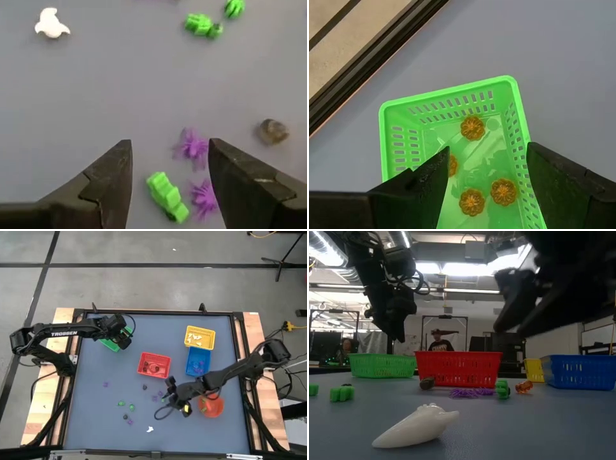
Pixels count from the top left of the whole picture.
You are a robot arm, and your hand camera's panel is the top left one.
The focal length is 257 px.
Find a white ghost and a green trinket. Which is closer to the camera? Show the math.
White ghost: pixel (51, 24), depth ≈ 19.2 cm
Green trinket: pixel (167, 194), depth ≈ 15.8 cm
Comparison: 15.8 < 19.2
Closer to the camera: green trinket
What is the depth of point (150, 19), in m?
0.233
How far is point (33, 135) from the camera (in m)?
0.167
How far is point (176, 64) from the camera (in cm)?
22.2
